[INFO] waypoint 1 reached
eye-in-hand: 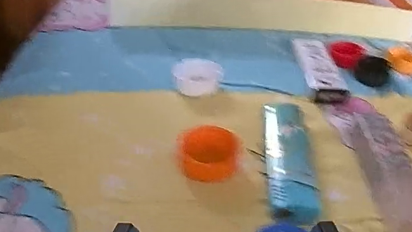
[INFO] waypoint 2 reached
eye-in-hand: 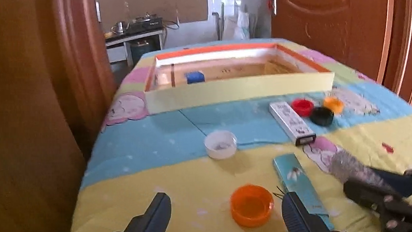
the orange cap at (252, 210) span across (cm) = 3
